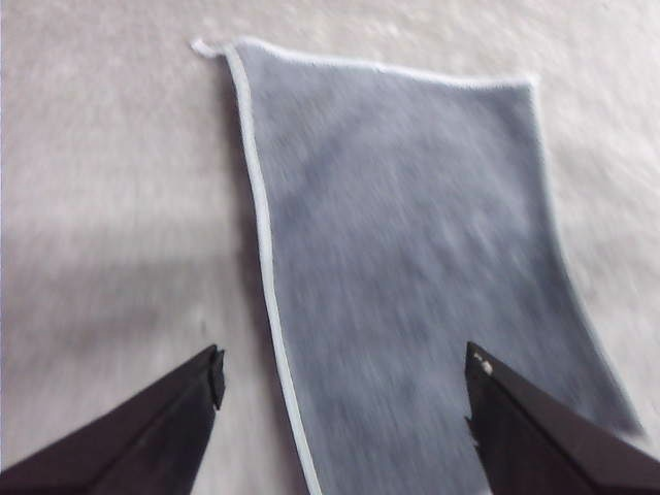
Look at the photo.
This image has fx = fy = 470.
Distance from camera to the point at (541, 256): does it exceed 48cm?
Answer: No
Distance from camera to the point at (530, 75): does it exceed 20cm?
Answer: Yes
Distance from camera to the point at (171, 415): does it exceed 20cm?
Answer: No
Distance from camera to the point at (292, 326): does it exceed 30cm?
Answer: No
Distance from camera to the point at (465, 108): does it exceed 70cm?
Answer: No
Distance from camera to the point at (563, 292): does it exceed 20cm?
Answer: Yes
